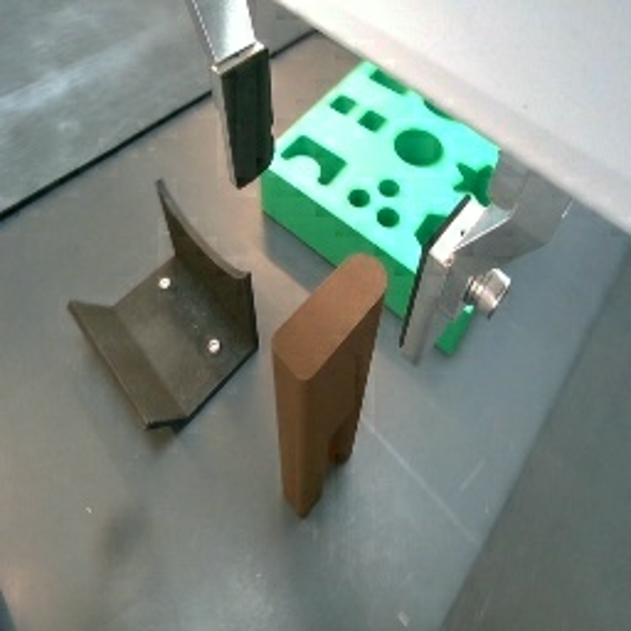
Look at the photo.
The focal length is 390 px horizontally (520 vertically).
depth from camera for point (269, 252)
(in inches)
about 15.6 inches
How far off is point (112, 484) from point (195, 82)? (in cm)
about 40.3 centimetres
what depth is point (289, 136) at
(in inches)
about 16.0 inches
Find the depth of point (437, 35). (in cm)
about 7.3 centimetres
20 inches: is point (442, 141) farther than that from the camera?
no
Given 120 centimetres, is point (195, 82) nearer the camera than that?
yes
